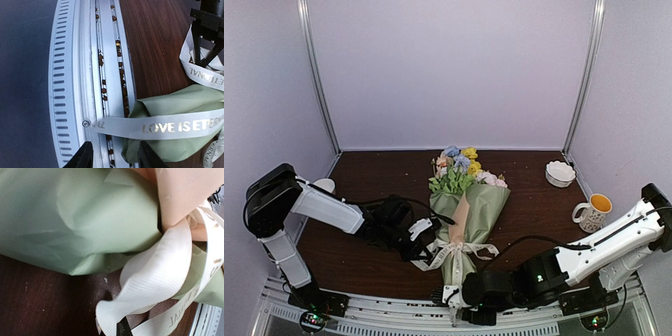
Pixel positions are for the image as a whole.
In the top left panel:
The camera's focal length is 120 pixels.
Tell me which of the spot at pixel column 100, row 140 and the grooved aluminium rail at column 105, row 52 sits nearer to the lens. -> spot at pixel column 100, row 140
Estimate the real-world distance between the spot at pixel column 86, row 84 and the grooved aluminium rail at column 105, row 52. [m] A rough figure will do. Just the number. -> 0.06
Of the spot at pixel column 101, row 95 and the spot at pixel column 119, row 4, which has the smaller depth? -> spot at pixel column 101, row 95
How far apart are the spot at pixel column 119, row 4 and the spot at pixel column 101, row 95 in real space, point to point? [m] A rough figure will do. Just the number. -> 0.18
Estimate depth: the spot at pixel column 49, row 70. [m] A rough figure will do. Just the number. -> 0.17
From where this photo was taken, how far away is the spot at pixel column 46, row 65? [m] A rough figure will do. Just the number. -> 0.17
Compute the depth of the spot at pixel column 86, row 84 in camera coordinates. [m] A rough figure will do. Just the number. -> 0.17
